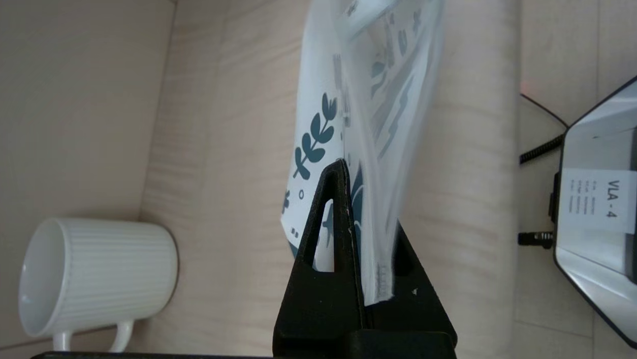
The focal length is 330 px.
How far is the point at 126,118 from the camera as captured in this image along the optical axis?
0.36 m

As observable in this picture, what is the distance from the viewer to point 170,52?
1.299 feet

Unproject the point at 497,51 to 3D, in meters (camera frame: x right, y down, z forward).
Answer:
(0.111, -0.079, 0.204)

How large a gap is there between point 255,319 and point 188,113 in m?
0.22

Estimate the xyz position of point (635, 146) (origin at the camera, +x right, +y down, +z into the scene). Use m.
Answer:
(0.526, -0.055, 0.542)

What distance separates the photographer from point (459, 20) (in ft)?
0.69

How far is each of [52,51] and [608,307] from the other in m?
0.83

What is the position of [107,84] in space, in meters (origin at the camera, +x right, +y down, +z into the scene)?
(-0.224, -0.101, 0.349)

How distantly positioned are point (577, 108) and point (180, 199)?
942 mm

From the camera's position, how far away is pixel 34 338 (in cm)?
30.3

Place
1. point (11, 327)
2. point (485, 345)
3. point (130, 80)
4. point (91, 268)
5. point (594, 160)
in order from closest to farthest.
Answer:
point (485, 345)
point (91, 268)
point (11, 327)
point (130, 80)
point (594, 160)

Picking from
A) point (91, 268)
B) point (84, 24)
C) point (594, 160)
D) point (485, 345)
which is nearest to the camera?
point (485, 345)

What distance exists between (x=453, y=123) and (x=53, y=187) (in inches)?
14.01

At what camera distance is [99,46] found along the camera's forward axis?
1.120 feet

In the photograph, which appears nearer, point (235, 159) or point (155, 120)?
point (235, 159)

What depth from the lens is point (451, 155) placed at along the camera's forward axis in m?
0.20

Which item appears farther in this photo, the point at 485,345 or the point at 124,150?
the point at 124,150

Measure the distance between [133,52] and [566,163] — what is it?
2.298 feet

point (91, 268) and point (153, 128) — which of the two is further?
point (153, 128)

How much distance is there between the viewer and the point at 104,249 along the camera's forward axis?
265 mm

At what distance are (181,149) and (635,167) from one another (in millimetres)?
692

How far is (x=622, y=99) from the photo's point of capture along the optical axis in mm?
561

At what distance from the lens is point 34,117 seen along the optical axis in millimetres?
300
